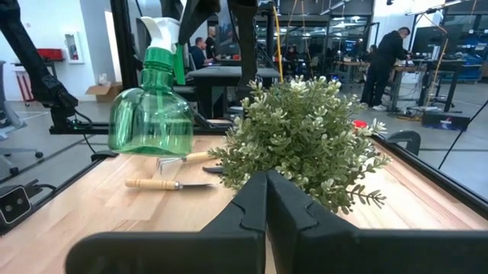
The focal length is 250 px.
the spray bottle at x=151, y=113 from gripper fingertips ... 0.172 meters
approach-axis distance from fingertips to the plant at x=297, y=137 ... 0.134 meters
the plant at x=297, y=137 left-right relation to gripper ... right
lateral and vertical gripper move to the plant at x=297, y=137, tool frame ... right: 0.044 meters / down: 0.029 meters
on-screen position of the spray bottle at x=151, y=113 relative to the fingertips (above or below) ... above
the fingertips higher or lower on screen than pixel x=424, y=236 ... higher
